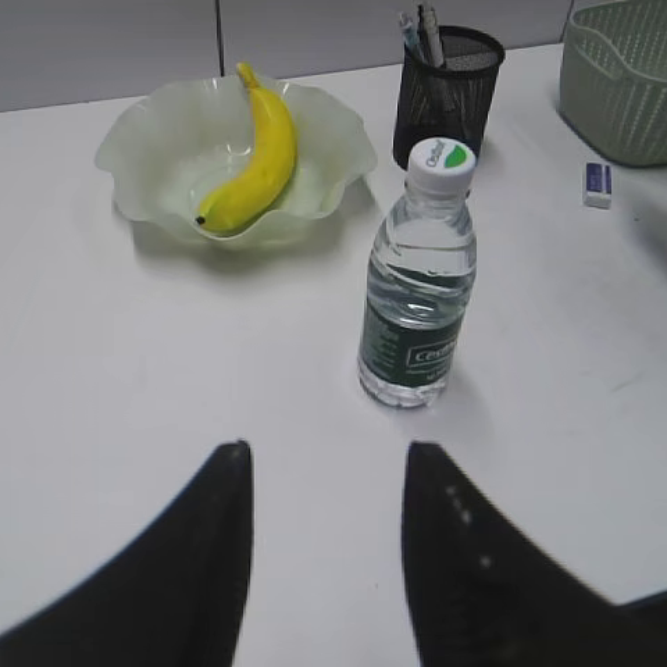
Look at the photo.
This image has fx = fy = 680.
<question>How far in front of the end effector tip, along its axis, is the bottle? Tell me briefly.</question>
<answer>Measured along the approach axis, the fingertips are short of the bottle by 0.24 metres.</answer>
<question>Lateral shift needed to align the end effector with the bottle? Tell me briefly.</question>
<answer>The lateral move that lines the hand up with the bottle is 0.05 metres right.</answer>
